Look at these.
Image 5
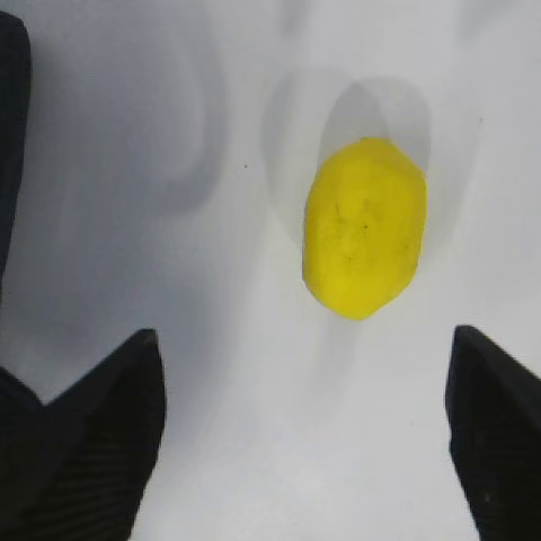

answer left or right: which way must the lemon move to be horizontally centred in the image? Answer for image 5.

Left

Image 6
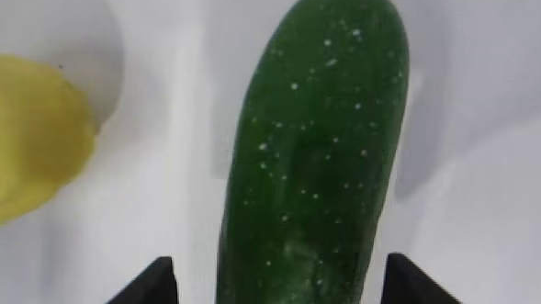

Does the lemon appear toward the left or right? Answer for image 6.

Left

